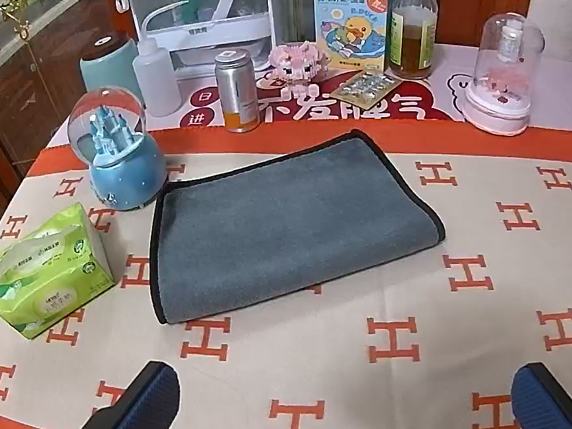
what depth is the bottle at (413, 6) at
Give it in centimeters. It's 53.1 centimeters away.
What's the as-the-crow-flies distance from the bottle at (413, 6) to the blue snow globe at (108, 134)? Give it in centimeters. ~47.8 centimeters
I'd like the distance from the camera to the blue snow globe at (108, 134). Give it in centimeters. Somewhere near 39.1 centimeters.
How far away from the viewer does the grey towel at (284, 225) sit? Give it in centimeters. The grey towel at (284, 225) sits about 42.2 centimeters away.
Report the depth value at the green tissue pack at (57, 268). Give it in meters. The camera is 0.329 meters from the green tissue pack at (57, 268).
